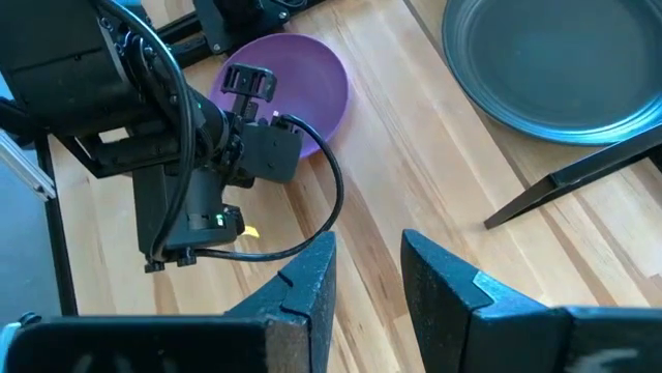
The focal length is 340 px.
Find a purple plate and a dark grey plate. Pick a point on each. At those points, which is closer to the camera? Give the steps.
Purple plate: at (304, 63), depth ≈ 47.7 cm
Dark grey plate: at (554, 60), depth ≈ 33.8 cm
Compare the depths: 33.8 < 47.7
Closer: dark grey plate
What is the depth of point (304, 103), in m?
0.47
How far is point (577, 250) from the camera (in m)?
0.37
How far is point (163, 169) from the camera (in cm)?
21.9
